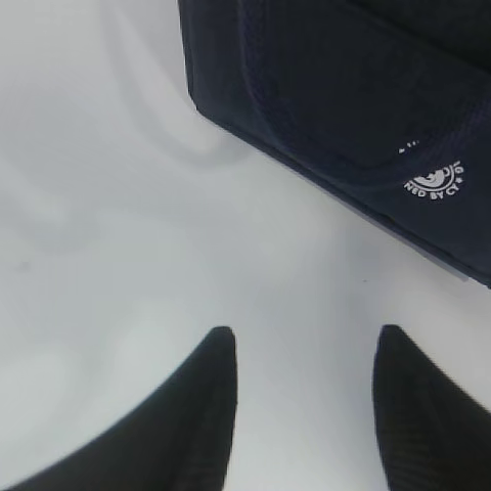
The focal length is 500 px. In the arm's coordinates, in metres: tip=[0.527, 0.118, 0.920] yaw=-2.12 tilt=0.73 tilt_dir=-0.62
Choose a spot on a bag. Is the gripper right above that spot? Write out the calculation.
Bag: pixel (341, 102)
Where the gripper would land: (280, 402)
Error right in the picture ~ 0.022 m
Error up in the picture ~ 0.133 m
Picture right, in the arm's axes = (cos(yaw), sin(yaw)) = (cos(-2.12), sin(-2.12)) = (-0.522, -0.853)
Picture up, in the arm's axes = (-sin(yaw), cos(yaw)) = (0.853, -0.522)
Move = error right * picture right + error up * picture up = 0.022 * (-0.522, -0.853) + 0.133 * (0.853, -0.522) = (0.102, -0.088) m
New position = tip + move = (0.527, 0.118) + (0.102, -0.088) = (0.629, 0.030) m
Distance to move = sqrt(0.102**2 + (-0.088)**2) = 0.135 m
Lined up (within 0.02 m)? 0.135 >= 0.02, so no
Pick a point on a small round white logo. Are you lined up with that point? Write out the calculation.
Small round white logo: pixel (443, 183)
Where the gripper would land: (280, 402)
Error right in the picture ~ 0.071 m
Error up in the picture ~ 0.096 m
Picture right, in the arm's axes = (cos(yaw), sin(yaw)) = (cos(-2.12), sin(-2.12)) = (-0.522, -0.853)
Picture up, in the arm's axes = (-sin(yaw), cos(yaw)) = (0.853, -0.522)
Move = error right * picture right + error up * picture up = 0.071 * (-0.522, -0.853) + 0.096 * (0.853, -0.522) = (0.045, -0.111) m
New position = tip + move = (0.527, 0.118) + (0.045, -0.111) = (0.572, 0.007) m
Distance to move = sqrt(0.045**2 + (-0.111)**2) = 0.120 m
Lined up (within 0.02 m)? 0.120 >= 0.02, so no
